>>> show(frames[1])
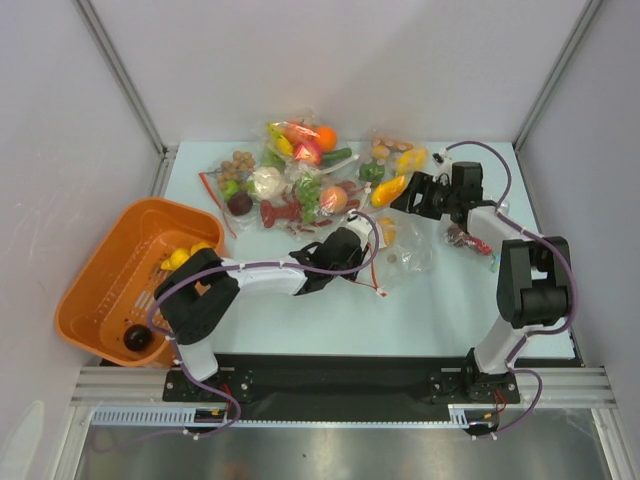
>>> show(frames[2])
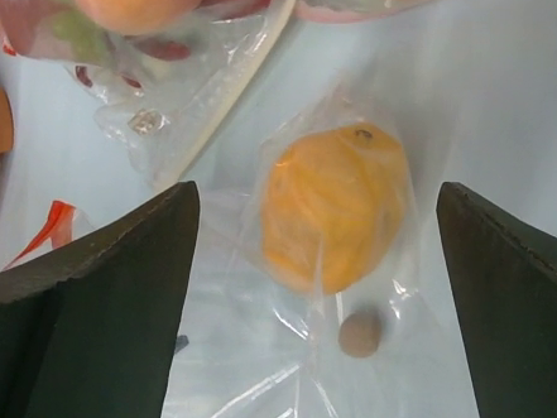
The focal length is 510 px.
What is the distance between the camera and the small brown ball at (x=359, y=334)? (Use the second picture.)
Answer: About 10.8 inches.
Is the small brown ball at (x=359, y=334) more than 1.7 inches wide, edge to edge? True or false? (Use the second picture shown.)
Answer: false
